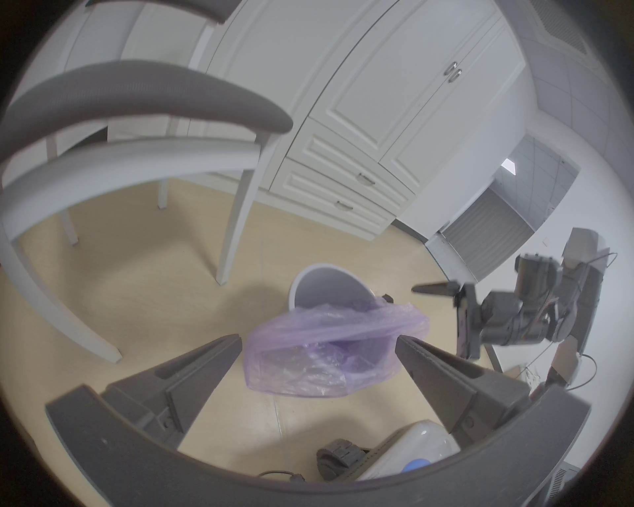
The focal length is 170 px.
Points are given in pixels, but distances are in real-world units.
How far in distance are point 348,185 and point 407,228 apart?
62.64 inches

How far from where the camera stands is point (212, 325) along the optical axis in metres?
0.363

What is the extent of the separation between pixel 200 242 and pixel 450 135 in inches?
49.38

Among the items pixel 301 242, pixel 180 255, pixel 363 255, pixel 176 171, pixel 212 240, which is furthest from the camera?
pixel 363 255

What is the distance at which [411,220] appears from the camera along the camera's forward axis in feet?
6.356

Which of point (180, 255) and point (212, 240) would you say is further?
point (212, 240)

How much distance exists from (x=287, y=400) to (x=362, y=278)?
635mm

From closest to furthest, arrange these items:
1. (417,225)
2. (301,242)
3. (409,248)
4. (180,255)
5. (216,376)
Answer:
1. (216,376)
2. (180,255)
3. (301,242)
4. (409,248)
5. (417,225)

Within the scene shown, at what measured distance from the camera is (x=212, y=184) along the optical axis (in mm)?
663

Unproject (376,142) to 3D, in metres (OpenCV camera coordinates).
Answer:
(0.269, -0.503, 0.661)

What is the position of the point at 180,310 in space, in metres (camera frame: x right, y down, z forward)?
(-0.332, 0.137, 0.335)

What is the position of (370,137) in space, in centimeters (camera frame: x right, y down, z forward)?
(23.8, -51.1, 64.0)

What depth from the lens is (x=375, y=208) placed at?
95.8 cm

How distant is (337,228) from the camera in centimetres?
104.3

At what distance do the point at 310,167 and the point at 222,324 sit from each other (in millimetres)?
678

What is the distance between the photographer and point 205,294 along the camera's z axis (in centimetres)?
40.0

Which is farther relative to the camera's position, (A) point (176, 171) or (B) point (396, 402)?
(B) point (396, 402)

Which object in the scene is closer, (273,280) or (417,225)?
(273,280)

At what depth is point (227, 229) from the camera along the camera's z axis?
1.089 feet

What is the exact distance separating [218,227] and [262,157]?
0.437 m

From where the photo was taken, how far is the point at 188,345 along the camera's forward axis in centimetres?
30.0

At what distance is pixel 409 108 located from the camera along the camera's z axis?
54.2 centimetres

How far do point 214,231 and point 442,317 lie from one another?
1557 mm
